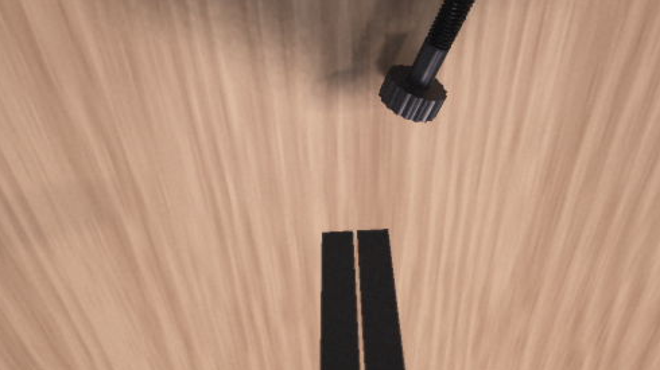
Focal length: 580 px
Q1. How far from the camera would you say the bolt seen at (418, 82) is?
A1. around 168 mm

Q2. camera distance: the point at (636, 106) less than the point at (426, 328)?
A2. yes

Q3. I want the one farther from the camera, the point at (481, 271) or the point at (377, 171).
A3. the point at (481, 271)

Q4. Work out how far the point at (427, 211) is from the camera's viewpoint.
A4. around 222 mm

